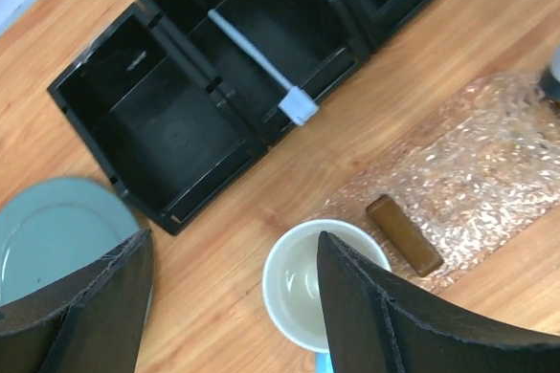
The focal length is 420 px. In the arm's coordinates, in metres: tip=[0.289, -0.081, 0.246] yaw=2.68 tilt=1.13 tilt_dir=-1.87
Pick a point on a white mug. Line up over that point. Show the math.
White mug: at (291, 293)
Going straight down, the gripper lands at: (303, 257)
Offset right in the image ≈ -0.010 m
Offset up in the image ≈ -0.024 m
Image right, in the arm's axes = (cos(yaw), sin(yaw)) = (cos(2.68), sin(2.68)) = (-0.895, 0.445)
Image up, in the arm's axes = (-sin(yaw), cos(yaw)) = (-0.445, -0.895)
Move = offset right · image right + offset up · image up = -0.010 · (-0.895, 0.445) + (-0.024) · (-0.445, -0.895) = (0.020, 0.017) m
New position = tip + move = (0.289, -0.081) + (0.020, 0.017) = (0.309, -0.064) m
Distance to move = √(0.020² + 0.017²) = 0.026 m
Lined up before moving (within 0.02 m)? 0.026 ≥ 0.02, so no
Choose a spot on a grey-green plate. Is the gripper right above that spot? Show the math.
Grey-green plate: at (65, 221)
Going straight down, the gripper lands at: (303, 257)
Offset right in the image ≈ -0.268 m
Offset up in the image ≈ 0.042 m
Image right, in the arm's axes = (cos(yaw), sin(yaw)) = (cos(2.68), sin(2.68)) = (-0.895, 0.445)
Image up, in the arm's axes = (-sin(yaw), cos(yaw)) = (-0.445, -0.895)
Move = offset right · image right + offset up · image up = -0.268 · (-0.895, 0.445) + 0.042 · (-0.445, -0.895) = (0.221, -0.157) m
New position = tip + move = (0.289, -0.081) + (0.221, -0.157) = (0.510, -0.238) m
Distance to move = √(0.221² + (-0.157)²) = 0.271 m
Lined up (within 0.02 m)? 0.271 ≥ 0.02, so no
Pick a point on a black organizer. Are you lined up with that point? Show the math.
Black organizer: at (167, 98)
Going straight down, the gripper lands at: (303, 257)
Offset right in the image ≈ -0.156 m
Offset up in the image ≈ 0.172 m
Image right, in the arm's axes = (cos(yaw), sin(yaw)) = (cos(2.68), sin(2.68)) = (-0.895, 0.445)
Image up, in the arm's axes = (-sin(yaw), cos(yaw)) = (-0.445, -0.895)
Move = offset right · image right + offset up · image up = -0.156 · (-0.895, 0.445) + 0.172 · (-0.445, -0.895) = (0.063, -0.223) m
New position = tip + move = (0.289, -0.081) + (0.063, -0.223) = (0.352, -0.304) m
Distance to move = √(0.063² + (-0.223)²) = 0.232 m
Lined up (within 0.02 m)? 0.232 ≥ 0.02, so no
